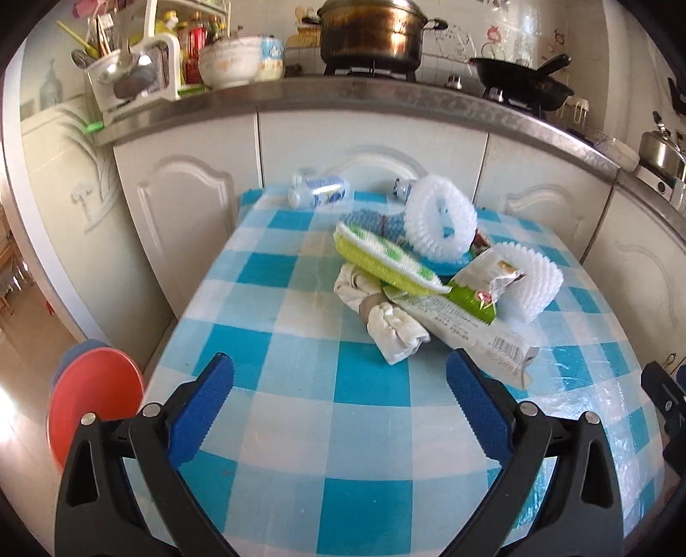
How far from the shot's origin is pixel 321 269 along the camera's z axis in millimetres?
283

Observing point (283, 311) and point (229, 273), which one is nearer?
point (283, 311)

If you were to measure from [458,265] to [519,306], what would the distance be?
7.9 centimetres

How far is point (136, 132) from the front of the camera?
1.217 feet

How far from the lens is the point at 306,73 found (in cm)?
70.4

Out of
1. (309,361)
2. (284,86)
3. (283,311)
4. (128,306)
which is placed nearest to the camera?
(309,361)

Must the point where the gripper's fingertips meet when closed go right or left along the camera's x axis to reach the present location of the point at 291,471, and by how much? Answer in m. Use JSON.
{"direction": "left", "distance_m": 0.030}

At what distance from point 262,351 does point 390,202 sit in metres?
0.334

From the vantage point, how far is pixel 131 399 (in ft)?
1.042

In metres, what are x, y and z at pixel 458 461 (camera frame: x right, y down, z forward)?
(0.083, 0.126, 0.136)

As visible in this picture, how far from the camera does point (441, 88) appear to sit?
0.320 meters

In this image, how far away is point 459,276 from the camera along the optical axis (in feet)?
0.740

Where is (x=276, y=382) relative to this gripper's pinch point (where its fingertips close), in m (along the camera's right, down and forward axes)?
(-0.047, 0.042, 0.051)

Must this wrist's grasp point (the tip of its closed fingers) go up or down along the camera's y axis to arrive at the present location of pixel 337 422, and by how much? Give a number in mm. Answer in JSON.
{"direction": "down", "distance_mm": 63}

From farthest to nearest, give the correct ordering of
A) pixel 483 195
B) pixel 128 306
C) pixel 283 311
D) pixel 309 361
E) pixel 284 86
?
1. pixel 128 306
2. pixel 483 195
3. pixel 284 86
4. pixel 283 311
5. pixel 309 361

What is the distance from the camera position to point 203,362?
18.7 centimetres

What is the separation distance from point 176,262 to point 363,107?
23.12 inches

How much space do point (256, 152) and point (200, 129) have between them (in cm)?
13.1

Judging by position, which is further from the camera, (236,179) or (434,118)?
(236,179)

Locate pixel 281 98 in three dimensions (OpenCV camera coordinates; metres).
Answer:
(-0.093, -0.289, 0.341)

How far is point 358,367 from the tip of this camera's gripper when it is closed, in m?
0.076

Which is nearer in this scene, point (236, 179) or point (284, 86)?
point (284, 86)

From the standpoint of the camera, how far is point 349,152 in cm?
42.0

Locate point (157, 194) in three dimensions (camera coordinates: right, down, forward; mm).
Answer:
(-423, -198, 481)

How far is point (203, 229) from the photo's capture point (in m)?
0.542

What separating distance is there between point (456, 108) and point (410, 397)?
0.413 m

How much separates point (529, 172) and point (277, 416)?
1.877ft
